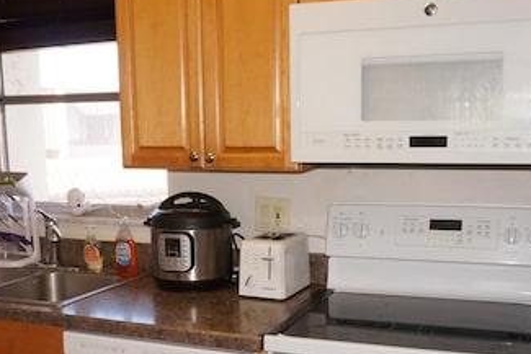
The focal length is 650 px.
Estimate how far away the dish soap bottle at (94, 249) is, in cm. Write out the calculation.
Edge pixels: (88, 228), (101, 271)
Actual span ≈ 17.6 cm
Span in the image = √((101 - 88)² + (271 - 228)²) = 45 px
Distance = focal length × actual span / span in the image = 650 × 17.6 / 45 = 254.2 cm
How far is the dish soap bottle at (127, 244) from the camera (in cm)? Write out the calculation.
Edge pixels: (126, 219), (126, 277)
Actual span ≈ 21.6 cm
Span in the image = 277 - 219 = 58 px
Distance = focal length × actual span / span in the image = 650 × 21.6 / 58 = 242.1 cm
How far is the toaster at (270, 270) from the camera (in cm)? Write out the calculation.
Edge pixels: (238, 267), (310, 267)
Actual span ≈ 22.7 cm
Span in the image = 310 - 238 = 72 px
Distance = focal length × actual span / span in the image = 650 × 22.7 / 72 = 204.9 cm
